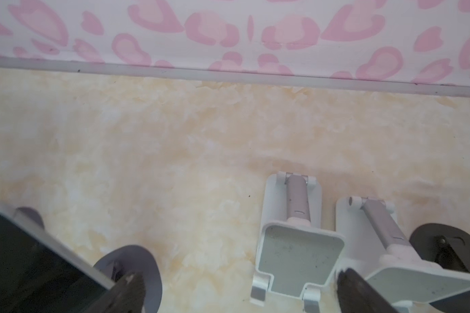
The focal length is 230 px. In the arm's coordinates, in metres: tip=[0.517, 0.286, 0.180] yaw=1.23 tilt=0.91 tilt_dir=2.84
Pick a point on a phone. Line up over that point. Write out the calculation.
Phone: pixel (4, 285)
Where the gripper would land: (247, 275)
Gap right in the image ≈ -0.133 m
Gap up in the image ≈ -0.004 m
Image right, in the arm's axes = (cos(yaw), sin(yaw)) = (cos(1.23), sin(1.23)) = (0.334, 0.942)
Image up, in the arm's axes = (-sin(yaw), cos(yaw)) = (-0.942, 0.334)
Move = gap right * image right + gap up * image up = -0.133 * (0.334, 0.942) + (-0.004) * (-0.942, 0.334) = (-0.041, -0.127) m
Target = tip + move = (0.517, 0.286) + (-0.041, -0.127) = (0.476, 0.159) m
Distance to move = sqrt((-0.041)^2 + (-0.127)^2) = 0.133 m
Lined up already (within 0.02 m)? 0.133 >= 0.02, so no
